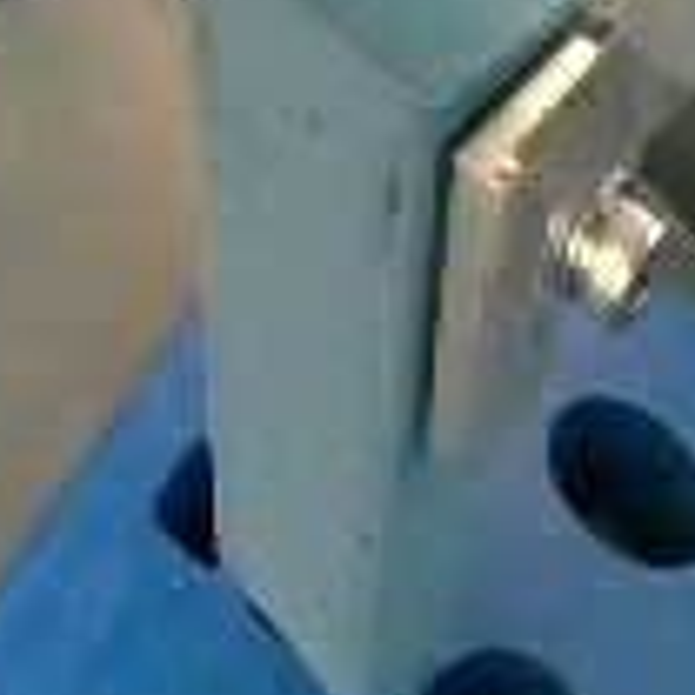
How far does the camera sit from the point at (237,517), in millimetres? 174 millimetres.
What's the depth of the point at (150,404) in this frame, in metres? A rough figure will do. Around 0.28 metres.
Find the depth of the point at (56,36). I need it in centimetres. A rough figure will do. It's about 41 centimetres away.
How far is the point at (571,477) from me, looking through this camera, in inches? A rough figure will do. Approximately 12 inches.
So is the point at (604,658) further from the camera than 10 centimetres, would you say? Yes.
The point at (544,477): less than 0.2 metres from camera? No.
